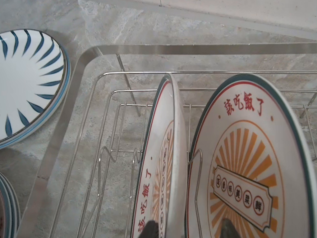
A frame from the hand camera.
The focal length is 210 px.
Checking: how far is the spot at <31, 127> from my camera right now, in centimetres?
Maybe 31.5 centimetres.
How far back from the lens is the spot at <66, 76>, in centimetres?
Approximately 34.3 centimetres.
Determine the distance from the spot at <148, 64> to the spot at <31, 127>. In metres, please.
Just about 0.188 metres.
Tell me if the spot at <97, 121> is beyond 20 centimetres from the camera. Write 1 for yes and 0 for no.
1
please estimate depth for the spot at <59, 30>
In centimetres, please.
Roughly 42.7 centimetres.
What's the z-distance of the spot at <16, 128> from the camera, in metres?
Its depth is about 0.327 metres.
